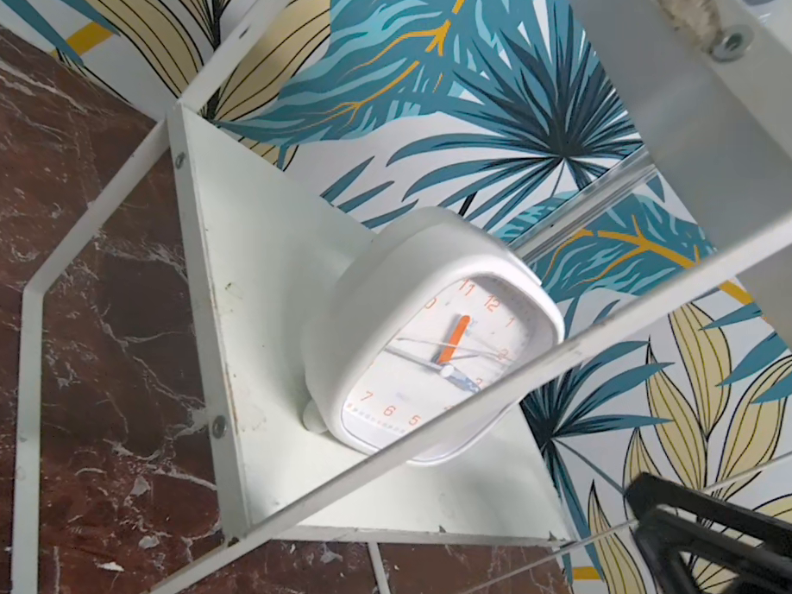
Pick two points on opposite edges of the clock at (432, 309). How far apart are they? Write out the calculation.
Actual span ≈ 8.7 cm
Endpoints: (308, 388), (516, 257)
Span in pixels = √((516 - 308)² + (388 - 257)²) = 246 px
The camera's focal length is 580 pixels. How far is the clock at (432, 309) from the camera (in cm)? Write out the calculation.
Distance = focal length · actual span / span in pixels = 580 · 8.7 / 246 = 20.5 cm
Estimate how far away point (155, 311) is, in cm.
44.1
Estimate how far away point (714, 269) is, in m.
0.117
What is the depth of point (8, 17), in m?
0.500
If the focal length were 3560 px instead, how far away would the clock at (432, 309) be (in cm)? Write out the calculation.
Distance = focal length · actual span / span in pixels = 3560 · 8.7 / 246 = 125.9 cm
